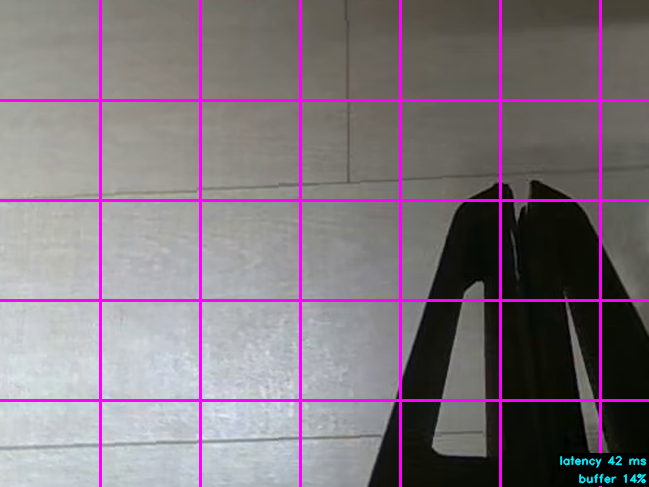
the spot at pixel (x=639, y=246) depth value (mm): 616
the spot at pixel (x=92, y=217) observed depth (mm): 708
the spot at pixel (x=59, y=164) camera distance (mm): 722
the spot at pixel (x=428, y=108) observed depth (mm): 669
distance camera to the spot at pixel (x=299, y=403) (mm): 646
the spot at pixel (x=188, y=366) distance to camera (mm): 669
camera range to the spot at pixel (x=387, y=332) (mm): 642
